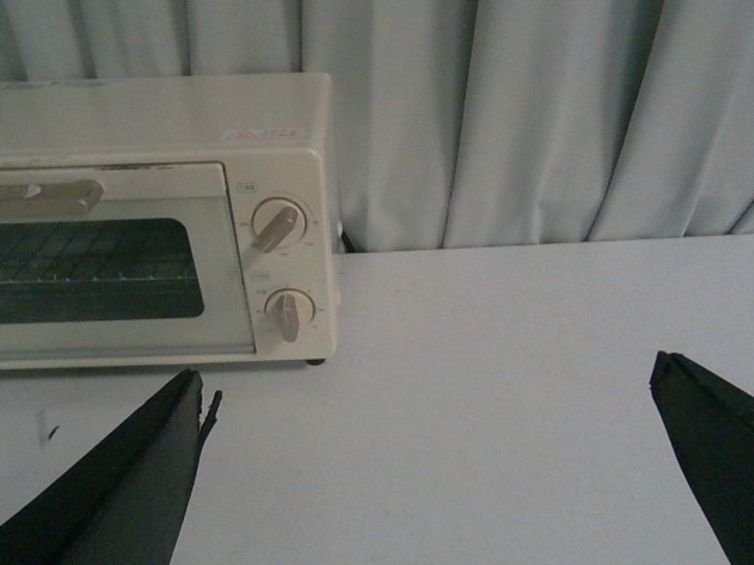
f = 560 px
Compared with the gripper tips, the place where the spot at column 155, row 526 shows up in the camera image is lower.
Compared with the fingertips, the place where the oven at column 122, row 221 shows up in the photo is higher.
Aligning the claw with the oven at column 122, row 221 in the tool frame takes 17.3 cm to the left and 10.7 cm down.
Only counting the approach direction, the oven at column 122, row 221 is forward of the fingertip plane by 26.7 cm.
